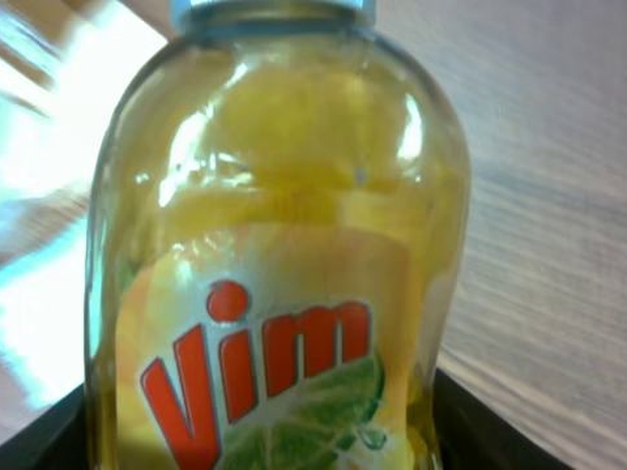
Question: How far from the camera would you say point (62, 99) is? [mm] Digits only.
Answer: 209

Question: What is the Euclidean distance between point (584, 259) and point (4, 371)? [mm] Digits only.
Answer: 333

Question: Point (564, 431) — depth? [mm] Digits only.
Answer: 240

